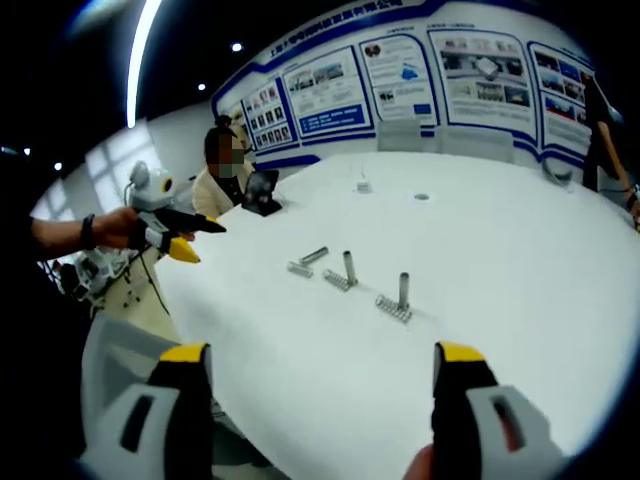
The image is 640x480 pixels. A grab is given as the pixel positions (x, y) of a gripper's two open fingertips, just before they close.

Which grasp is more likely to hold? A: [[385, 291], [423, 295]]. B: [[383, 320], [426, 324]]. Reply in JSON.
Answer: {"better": "A", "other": "misses"}

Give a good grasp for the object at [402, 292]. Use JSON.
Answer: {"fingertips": [[383, 300], [422, 285]]}

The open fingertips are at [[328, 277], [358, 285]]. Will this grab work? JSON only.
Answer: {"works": false, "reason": "misses"}

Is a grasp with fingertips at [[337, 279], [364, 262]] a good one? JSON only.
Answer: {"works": true}

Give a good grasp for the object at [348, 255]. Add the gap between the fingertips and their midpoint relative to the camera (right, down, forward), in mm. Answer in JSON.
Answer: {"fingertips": [[335, 267], [365, 272]], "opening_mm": 48, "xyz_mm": [39, 32, 301]}

